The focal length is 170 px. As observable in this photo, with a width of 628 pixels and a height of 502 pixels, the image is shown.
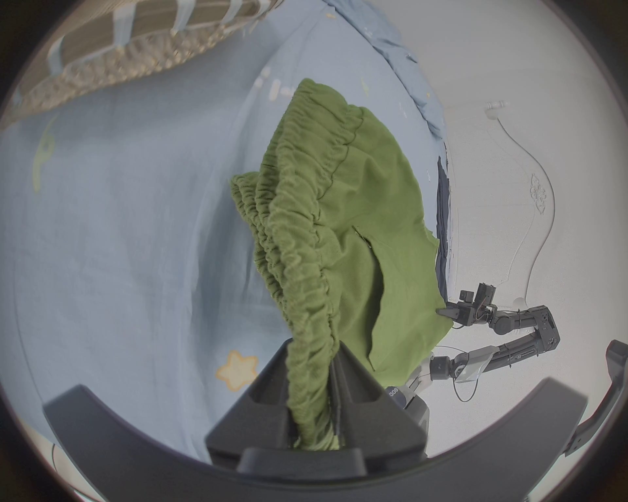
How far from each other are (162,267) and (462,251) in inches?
45.37

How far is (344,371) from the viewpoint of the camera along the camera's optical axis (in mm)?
62

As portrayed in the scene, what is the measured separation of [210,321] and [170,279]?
0.038 metres

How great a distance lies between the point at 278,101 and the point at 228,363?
0.223 meters

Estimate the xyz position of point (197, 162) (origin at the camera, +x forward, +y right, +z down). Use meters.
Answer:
(0.088, -0.075, -0.057)

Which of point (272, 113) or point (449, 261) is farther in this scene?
point (449, 261)

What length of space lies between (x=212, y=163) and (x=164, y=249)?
0.204 ft

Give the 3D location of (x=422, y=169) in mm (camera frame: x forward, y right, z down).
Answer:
(415, 317, -241)

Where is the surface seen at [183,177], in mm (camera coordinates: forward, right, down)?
(84, -80, -45)

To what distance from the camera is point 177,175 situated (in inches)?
3.19

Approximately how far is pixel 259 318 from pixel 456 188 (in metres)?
1.233

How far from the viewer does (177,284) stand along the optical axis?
0.084 m

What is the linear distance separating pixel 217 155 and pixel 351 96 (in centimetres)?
23.1

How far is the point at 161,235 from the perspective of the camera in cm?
7.8

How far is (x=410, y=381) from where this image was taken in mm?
358

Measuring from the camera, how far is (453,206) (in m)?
0.824

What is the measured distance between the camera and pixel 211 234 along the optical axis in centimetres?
9.8

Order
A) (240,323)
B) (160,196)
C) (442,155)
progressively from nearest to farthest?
1. (160,196)
2. (240,323)
3. (442,155)

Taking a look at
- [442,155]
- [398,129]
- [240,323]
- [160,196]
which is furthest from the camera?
[442,155]

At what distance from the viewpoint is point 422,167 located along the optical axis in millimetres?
418

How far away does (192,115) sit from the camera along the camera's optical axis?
0.262 ft

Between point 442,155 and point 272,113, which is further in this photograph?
point 442,155
